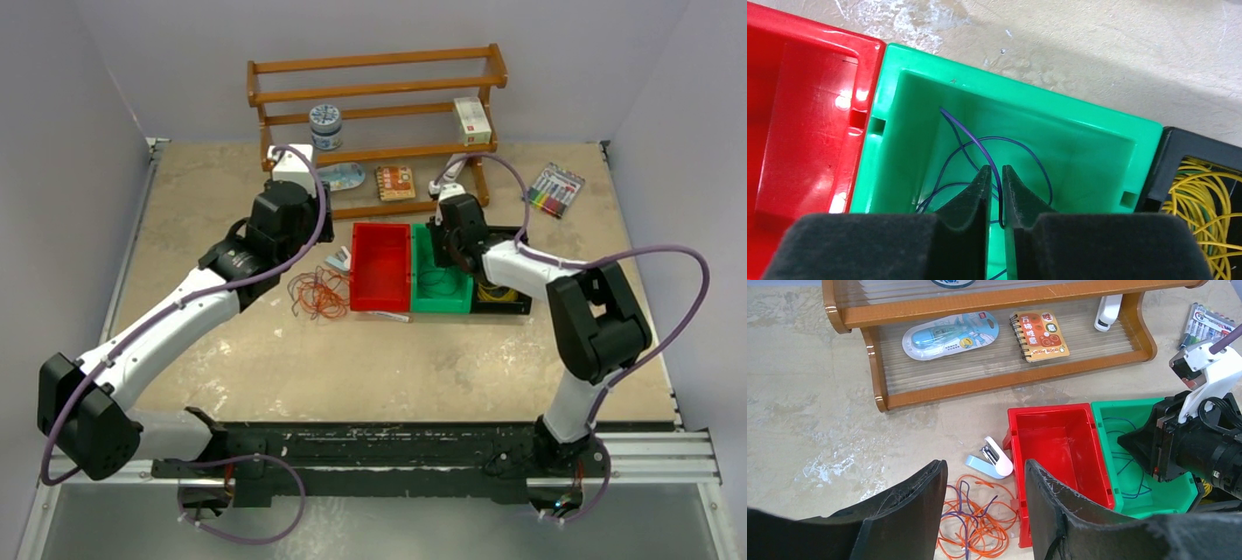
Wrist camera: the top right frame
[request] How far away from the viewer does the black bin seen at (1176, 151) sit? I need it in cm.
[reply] About 10.5 cm.
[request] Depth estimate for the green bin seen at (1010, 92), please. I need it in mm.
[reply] About 104 mm.
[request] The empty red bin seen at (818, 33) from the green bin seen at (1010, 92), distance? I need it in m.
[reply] About 0.084 m.
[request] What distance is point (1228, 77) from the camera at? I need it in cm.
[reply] About 17.8 cm.
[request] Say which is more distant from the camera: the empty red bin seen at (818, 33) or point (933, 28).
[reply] Point (933, 28).
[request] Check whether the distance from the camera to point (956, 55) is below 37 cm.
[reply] Yes.
